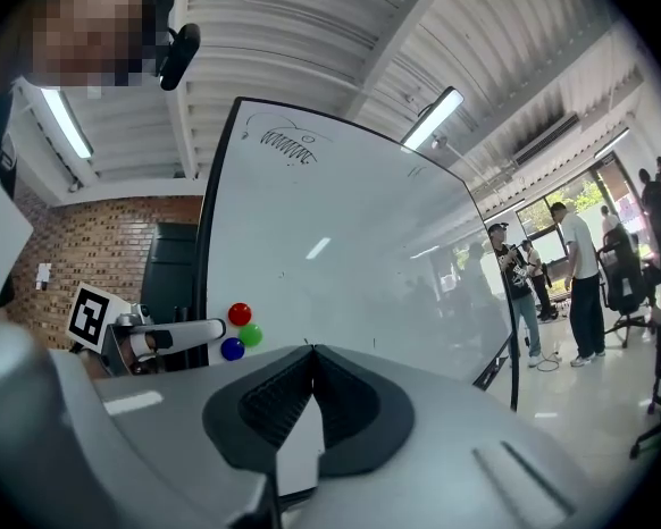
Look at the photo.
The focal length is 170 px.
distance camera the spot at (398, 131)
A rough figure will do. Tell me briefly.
About 57 in from the camera.
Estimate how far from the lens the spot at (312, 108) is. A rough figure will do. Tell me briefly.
About 46 in.
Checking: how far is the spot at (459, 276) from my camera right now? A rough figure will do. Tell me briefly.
The camera is 17 in from the spot at (459, 276).
